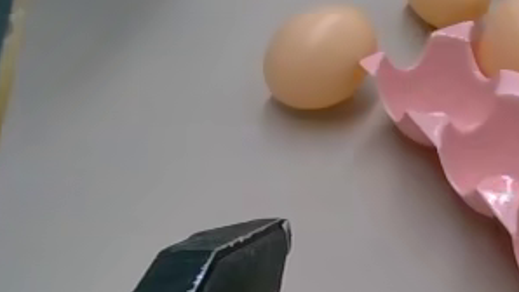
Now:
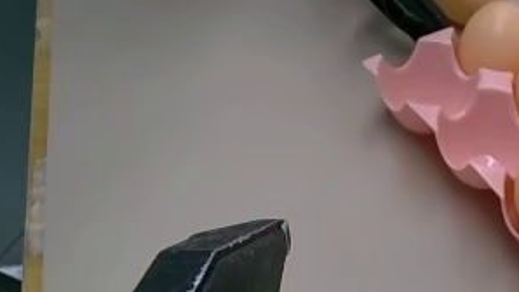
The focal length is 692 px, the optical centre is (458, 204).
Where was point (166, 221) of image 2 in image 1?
[109, 247]
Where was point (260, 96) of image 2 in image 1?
[243, 99]
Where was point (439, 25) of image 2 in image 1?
[458, 18]
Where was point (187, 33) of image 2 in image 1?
[170, 26]
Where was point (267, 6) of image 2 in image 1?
out of view
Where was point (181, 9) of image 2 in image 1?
out of view
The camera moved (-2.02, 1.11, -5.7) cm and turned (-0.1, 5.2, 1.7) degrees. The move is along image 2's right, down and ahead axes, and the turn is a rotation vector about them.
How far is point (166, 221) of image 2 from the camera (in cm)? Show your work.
In image 1: (109, 247)
Lens distortion: small
With the camera's turn undone = (109, 247) rotated by (0.1, -5.2, -1.7) degrees = (28, 260)
Parallax in x = 28 - 166 = -138 px
Pixels from centre = 28 - 458 = -430 px
Depth = (focal length * move right - pixels from centre * move ahead) / parallax = (692 * (-2.02) - (-430) * (-5.7)) / (-138) = (-1397.84 - 2451) / (-138) = -3848.84 / (-138) = 27.9 cm
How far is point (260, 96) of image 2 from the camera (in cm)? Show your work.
In image 1: (243, 99)
Lens distortion: small
With the camera's turn undone = (243, 99) rotated by (0.1, -5.2, -1.7) degrees = (169, 102)
Parallax in x = 169 - 260 = -91 px
Pixels from centre = 169 - 458 = -289 px
Depth = (focal length * move right - pixels from centre * move ahead) / parallax = (692 * (-2.02) - (-289) * (-5.7)) / (-91) = (-1397.84 - 1647.3) / (-91) = -3045.14 / (-91) = 33.5 cm
